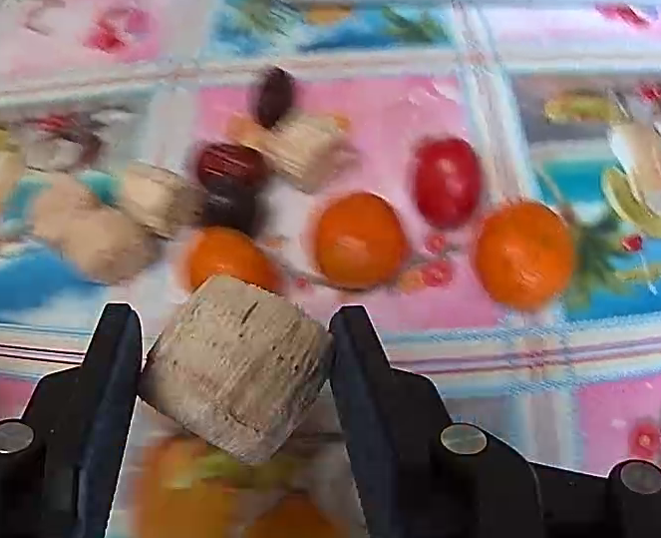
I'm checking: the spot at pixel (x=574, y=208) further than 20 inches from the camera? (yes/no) No.
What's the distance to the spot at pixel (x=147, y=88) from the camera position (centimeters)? 28.1 centimeters.
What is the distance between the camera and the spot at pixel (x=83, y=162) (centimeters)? 25.7 centimeters.
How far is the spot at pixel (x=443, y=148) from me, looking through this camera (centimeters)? 20.9 centimeters.
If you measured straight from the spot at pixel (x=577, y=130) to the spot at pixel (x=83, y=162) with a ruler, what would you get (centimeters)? 22.1 centimeters.
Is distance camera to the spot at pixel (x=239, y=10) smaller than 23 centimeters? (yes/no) No.
